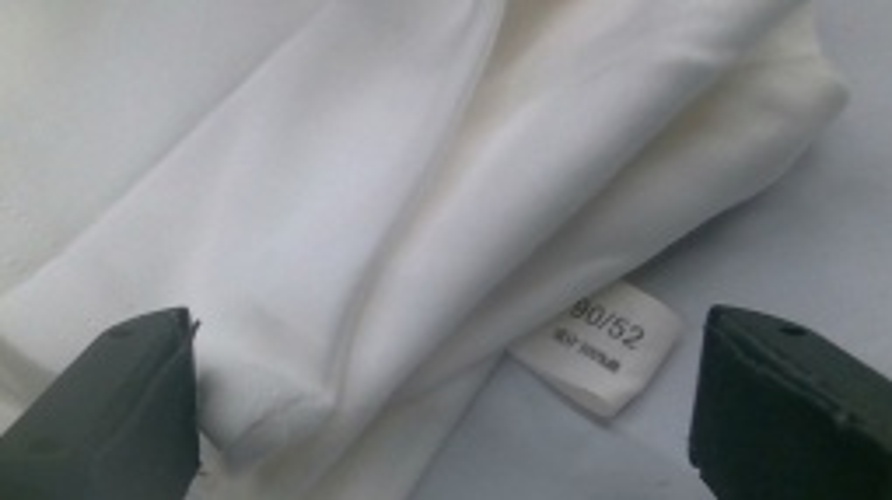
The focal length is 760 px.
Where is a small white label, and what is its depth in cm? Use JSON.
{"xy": [596, 347], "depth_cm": 13.2}
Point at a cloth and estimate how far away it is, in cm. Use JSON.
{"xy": [337, 173], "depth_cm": 12.5}
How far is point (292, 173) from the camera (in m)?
0.13
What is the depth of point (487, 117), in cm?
12.3
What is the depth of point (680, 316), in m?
0.13
